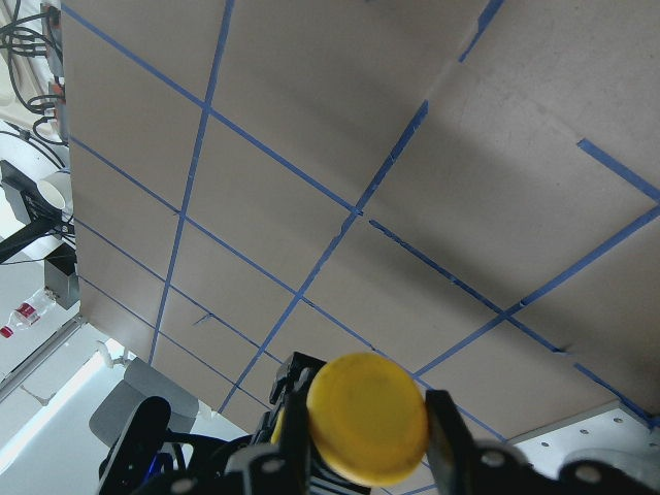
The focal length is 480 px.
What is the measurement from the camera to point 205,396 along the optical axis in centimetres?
131.5

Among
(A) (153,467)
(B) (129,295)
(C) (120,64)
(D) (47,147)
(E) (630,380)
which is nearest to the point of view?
(A) (153,467)

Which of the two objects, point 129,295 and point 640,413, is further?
point 129,295

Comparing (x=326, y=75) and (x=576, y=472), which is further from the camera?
(x=326, y=75)

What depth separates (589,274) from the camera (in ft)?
1.748

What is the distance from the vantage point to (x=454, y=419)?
5.33 inches

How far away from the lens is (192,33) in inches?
22.22

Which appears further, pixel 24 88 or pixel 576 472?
pixel 24 88

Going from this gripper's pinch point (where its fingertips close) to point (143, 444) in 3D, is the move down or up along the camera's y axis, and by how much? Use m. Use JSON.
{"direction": "down", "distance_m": 0.064}

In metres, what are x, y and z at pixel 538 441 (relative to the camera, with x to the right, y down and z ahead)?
(0.328, 0.309, 0.760)

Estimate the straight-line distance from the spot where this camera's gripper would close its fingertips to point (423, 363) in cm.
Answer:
64.4

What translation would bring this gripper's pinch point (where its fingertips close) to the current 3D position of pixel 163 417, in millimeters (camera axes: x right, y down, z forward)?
(-120, 51, 147)

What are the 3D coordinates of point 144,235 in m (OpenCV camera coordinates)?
(-0.355, -0.023, 0.909)

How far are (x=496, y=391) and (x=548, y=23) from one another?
535 millimetres

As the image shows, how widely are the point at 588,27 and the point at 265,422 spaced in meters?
0.388

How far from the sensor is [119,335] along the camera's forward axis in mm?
1316

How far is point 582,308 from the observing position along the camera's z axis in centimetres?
56.7

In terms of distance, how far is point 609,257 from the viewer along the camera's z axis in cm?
50.9

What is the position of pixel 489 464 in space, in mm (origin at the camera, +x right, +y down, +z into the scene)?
(36, 50, 110)

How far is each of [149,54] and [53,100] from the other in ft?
1.198

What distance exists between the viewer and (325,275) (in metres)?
0.743

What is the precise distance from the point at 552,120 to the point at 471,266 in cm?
21.2

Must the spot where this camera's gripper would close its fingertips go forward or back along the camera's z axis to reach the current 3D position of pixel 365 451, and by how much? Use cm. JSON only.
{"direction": "back", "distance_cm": 2.5}

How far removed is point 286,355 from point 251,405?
32.6 centimetres

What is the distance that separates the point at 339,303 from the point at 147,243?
0.407 m

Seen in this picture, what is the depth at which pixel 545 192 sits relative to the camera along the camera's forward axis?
49.5 cm

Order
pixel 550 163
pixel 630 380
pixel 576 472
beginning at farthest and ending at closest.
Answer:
pixel 630 380
pixel 550 163
pixel 576 472
